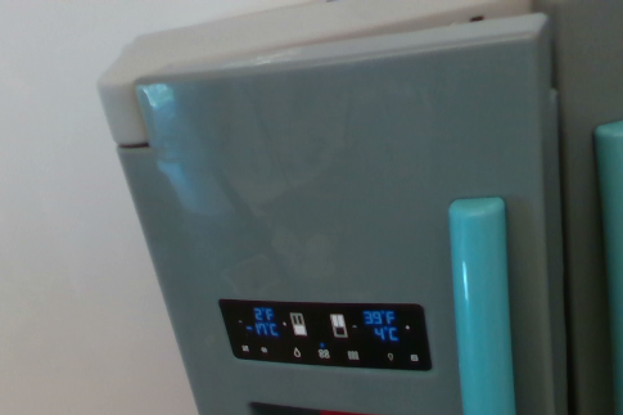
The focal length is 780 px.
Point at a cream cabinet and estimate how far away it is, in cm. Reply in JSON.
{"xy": [123, 103], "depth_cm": 28.7}
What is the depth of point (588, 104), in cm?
30.2
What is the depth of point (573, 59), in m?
0.295
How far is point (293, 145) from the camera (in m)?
0.269
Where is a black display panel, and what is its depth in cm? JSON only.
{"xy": [323, 334], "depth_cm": 30.3}
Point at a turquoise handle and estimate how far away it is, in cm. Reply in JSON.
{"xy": [490, 411], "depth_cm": 27.0}
